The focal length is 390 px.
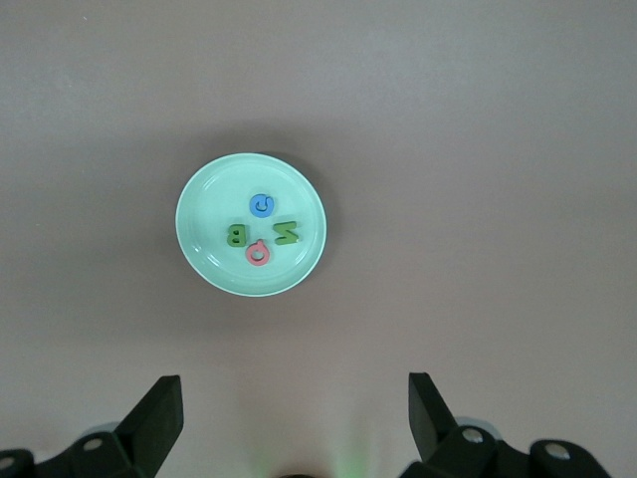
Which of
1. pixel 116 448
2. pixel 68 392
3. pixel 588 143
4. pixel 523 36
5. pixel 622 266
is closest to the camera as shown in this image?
pixel 116 448

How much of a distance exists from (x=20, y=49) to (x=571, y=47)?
0.67 metres

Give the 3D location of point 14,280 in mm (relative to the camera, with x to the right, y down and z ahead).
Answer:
(-455, 59, 567)

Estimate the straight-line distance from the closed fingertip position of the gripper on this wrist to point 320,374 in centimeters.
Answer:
48.0

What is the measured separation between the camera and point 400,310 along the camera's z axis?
1.895 ft

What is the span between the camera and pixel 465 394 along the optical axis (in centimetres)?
62.9

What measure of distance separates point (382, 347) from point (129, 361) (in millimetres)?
403

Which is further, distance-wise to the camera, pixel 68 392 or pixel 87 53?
pixel 68 392

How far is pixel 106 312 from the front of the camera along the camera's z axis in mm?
583

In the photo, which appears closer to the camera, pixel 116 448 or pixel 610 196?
pixel 116 448

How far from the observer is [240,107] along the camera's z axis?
0.48m

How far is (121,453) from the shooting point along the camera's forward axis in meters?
0.10

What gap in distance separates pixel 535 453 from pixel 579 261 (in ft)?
1.82

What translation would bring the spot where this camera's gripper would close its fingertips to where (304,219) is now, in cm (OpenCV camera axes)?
(-1.2, -8.8, 36.2)

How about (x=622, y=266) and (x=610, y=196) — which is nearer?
(x=610, y=196)

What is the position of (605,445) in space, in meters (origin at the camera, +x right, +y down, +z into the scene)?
(0.493, 0.355, 0.661)

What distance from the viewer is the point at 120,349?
60.5 cm

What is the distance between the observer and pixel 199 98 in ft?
1.58

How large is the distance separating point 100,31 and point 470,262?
1.848 feet

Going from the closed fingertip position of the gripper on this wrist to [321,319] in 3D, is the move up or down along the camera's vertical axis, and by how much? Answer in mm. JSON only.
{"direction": "down", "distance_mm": 59}

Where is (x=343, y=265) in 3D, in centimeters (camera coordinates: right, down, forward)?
(3.3, 3.6, 55.4)

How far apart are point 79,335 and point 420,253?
1.765 feet

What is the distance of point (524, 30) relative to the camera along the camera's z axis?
1.485 ft

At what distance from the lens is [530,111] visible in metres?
0.48

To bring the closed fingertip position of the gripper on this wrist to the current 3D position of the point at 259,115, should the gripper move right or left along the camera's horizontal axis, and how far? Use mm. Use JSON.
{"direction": "left", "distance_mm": 67}

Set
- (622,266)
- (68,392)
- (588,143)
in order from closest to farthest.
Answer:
1. (588,143)
2. (622,266)
3. (68,392)

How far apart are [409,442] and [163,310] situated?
1.540 feet
